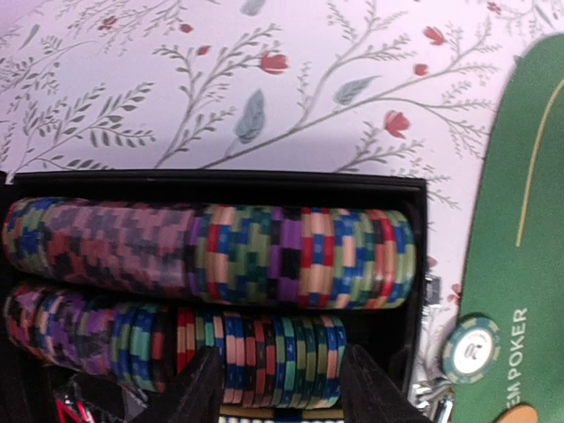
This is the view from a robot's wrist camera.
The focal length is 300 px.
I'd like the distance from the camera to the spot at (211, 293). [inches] 4.0 in
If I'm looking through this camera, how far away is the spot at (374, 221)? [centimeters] 10.2 cm
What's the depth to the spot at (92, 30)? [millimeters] 160 mm
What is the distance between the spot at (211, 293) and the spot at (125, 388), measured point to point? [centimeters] 8.7 cm
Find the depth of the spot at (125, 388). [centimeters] 12.2 cm
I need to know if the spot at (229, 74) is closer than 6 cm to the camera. No
